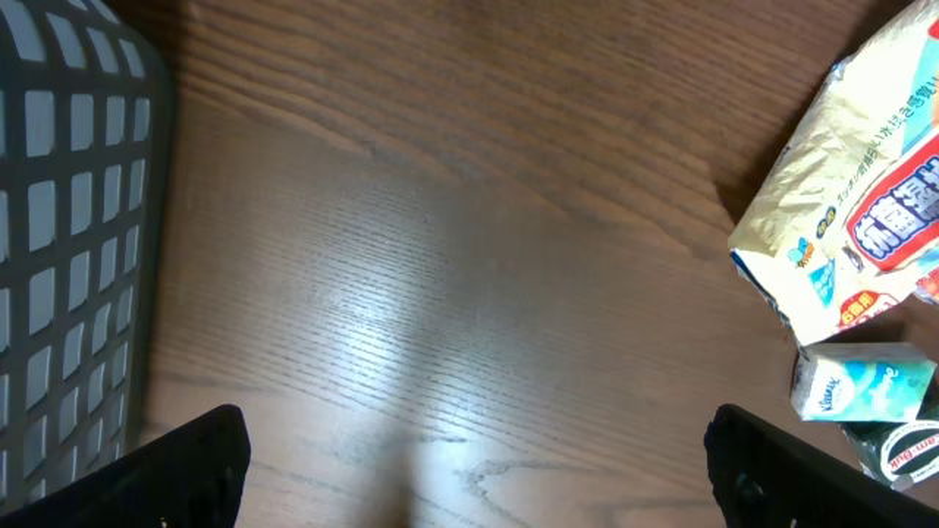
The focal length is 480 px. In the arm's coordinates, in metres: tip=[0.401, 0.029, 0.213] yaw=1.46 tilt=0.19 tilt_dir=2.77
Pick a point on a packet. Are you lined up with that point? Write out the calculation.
Packet: pixel (837, 233)
Spot straight below the gripper: (453, 227)
Gap right in the picture ≈ 0.221 m
Gap up in the picture ≈ 0.004 m
Picture right, in the arm's axes = (cos(yaw), sin(yaw)) = (cos(1.46), sin(1.46)) = (0.111, 0.994)
Picture up, in the arm's axes = (-sin(yaw), cos(yaw)) = (-0.994, 0.111)
Move = gap right × picture right + gap up × picture up = 0.221 × (0.111, 0.994) + 0.004 × (-0.994, 0.111) = (0.021, 0.220) m
Goal = tip + move = (0.401, 0.029) + (0.021, 0.220) = (0.422, 0.249) m
Length of the move = √(0.021² + 0.220²) = 0.221 m
Lined up (within 0.02 m)? 0.221 ≥ 0.02, so no
